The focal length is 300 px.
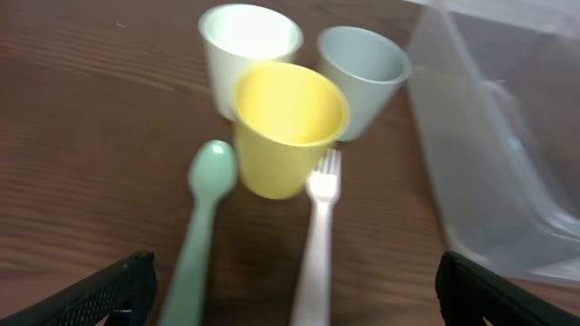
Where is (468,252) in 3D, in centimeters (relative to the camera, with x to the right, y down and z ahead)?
(13.6, 6.9, 22.5)

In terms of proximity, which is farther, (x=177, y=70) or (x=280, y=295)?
(x=177, y=70)

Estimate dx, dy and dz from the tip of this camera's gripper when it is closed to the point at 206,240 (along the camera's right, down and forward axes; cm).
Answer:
(-5.8, 2.0, 10.8)

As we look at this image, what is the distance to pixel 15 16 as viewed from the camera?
0.313 metres

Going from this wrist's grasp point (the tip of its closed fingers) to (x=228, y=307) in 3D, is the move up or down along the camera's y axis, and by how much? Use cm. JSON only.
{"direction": "down", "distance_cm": 5.8}

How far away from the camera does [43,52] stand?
0.948 ft

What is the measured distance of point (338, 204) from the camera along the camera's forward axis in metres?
0.249

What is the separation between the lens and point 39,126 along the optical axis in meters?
0.238

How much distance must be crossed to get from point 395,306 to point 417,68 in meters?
0.263

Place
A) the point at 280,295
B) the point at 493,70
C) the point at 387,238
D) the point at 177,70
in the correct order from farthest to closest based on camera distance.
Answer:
1. the point at 493,70
2. the point at 177,70
3. the point at 387,238
4. the point at 280,295

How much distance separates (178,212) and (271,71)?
4.85 inches

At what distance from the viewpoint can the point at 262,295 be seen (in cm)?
19.4

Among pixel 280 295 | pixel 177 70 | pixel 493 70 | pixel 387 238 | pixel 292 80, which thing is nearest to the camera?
pixel 280 295

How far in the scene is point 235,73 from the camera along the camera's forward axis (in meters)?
0.222

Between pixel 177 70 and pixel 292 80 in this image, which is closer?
pixel 292 80

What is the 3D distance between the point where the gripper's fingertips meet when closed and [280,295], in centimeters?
11.5

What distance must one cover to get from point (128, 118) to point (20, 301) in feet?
0.498

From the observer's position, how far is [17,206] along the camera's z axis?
7.78 inches

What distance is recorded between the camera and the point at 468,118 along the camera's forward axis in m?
0.229

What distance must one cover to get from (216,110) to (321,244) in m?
0.161

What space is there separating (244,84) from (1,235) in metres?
0.182

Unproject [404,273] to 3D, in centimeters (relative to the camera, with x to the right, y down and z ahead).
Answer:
(8.6, 8.3, 22.3)

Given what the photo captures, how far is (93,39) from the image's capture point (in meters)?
0.315

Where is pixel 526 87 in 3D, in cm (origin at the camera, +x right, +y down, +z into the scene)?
(33.6, -10.9, 41.6)

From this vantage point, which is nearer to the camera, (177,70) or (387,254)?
(387,254)

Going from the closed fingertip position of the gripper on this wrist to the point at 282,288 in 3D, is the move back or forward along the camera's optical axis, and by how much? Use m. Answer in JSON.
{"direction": "forward", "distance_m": 0.104}

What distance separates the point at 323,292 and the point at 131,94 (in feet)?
0.802
